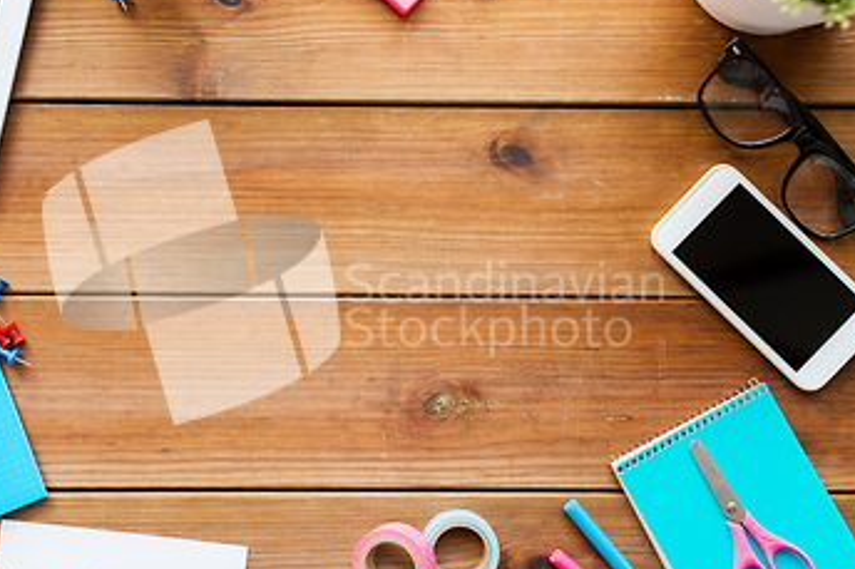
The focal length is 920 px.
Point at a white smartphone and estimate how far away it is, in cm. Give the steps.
Position in the image: (766, 277)
Edges: (684, 197), (848, 356)
Apparent size = sqrt((848 - 684)^2 + (356 - 197)^2) = 228 px
Physical size ≈ 13.0 cm
Distance = focal length * physical size / apparent size = 920 * 13.0 / 228 = 52.5 cm
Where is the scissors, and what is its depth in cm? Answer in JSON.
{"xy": [756, 535], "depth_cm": 52.4}
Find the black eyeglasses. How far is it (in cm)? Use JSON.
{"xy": [789, 120], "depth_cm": 51.3}
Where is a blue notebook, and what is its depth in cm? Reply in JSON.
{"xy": [769, 503], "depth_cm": 53.0}
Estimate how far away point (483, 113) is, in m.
0.528
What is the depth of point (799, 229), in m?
0.524
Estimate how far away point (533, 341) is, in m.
0.533
